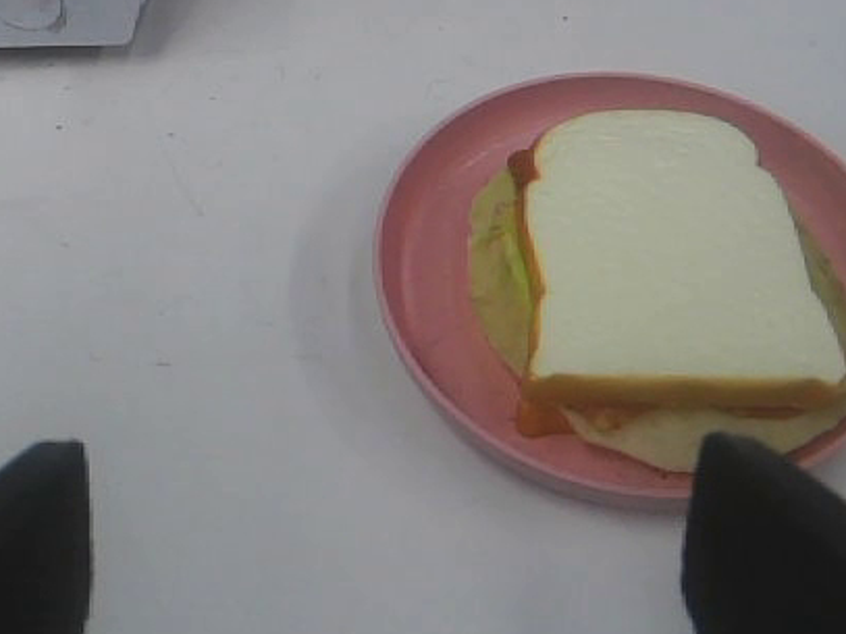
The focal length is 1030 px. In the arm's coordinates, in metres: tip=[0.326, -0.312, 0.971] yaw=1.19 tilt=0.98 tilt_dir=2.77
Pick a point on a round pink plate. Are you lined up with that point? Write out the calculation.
Round pink plate: at (427, 198)
Where the gripper would land if it went straight down: below the picture
Offset right in the picture ~ 0.020 m
Offset up in the picture ~ 0.225 m
Picture right, in the arm's axes = (cos(yaw), sin(yaw)) = (cos(1.19), sin(1.19)) = (0.372, 0.928)
Picture up, in the arm's axes = (-sin(yaw), cos(yaw)) = (-0.928, 0.372)
Move = offset right * picture right + offset up * picture up = 0.020 * (0.372, 0.928) + 0.225 * (-0.928, 0.372) = (-0.201, 0.102) m
Target = tip + move = (0.326, -0.312) + (-0.201, 0.102) = (0.125, -0.210) m
Distance to move = sqrt((-0.201)**2 + 0.102**2) = 0.225 m
Lined up (within 0.02 m)? 0.225 >= 0.02, so no
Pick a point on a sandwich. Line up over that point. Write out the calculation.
Sandwich: at (670, 265)
Where the gripper would land if it went straight down: below the picture
Offset right in the picture ~ 0.103 m
Offset up in the picture ~ 0.162 m
Picture right, in the arm's axes = (cos(yaw), sin(yaw)) = (cos(1.19), sin(1.19)) = (0.372, 0.928)
Picture up, in the arm's axes = (-sin(yaw), cos(yaw)) = (-0.928, 0.372)
Move = offset right * picture right + offset up * picture up = 0.103 * (0.372, 0.928) + 0.162 * (-0.928, 0.372) = (-0.112, 0.156) m
Target = tip + move = (0.326, -0.312) + (-0.112, 0.156) = (0.214, -0.156) m
Distance to move = sqrt((-0.112)**2 + 0.156**2) = 0.192 m
Lined up before the move (within 0.02 m)? 0.192 >= 0.02, so no
